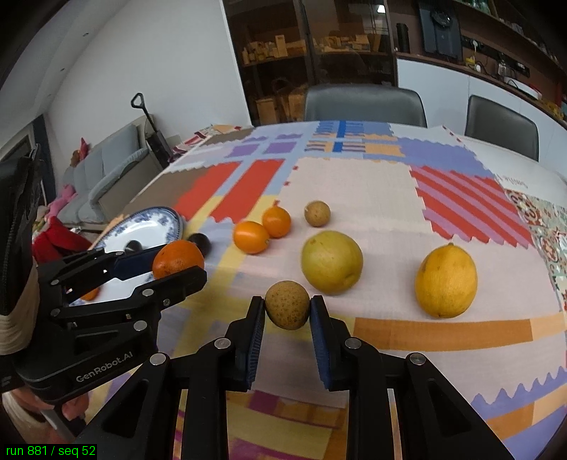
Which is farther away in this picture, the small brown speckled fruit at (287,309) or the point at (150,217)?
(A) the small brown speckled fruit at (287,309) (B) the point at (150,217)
(B) the point at (150,217)
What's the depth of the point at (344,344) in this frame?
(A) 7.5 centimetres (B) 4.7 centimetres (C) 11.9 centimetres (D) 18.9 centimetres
(A) 7.5 centimetres
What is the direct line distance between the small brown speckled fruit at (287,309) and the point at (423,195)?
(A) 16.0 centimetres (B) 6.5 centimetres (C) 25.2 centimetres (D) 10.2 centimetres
(C) 25.2 centimetres
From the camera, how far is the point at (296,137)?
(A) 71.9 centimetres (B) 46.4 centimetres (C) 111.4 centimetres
(B) 46.4 centimetres
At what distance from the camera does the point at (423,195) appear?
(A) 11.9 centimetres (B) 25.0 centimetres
(B) 25.0 centimetres
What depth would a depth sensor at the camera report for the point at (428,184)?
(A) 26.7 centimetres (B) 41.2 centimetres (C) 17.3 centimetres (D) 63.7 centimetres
(A) 26.7 centimetres
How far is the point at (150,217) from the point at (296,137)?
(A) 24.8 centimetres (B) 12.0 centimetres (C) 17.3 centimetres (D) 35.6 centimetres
(D) 35.6 centimetres
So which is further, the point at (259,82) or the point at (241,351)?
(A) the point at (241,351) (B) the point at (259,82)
(B) the point at (259,82)
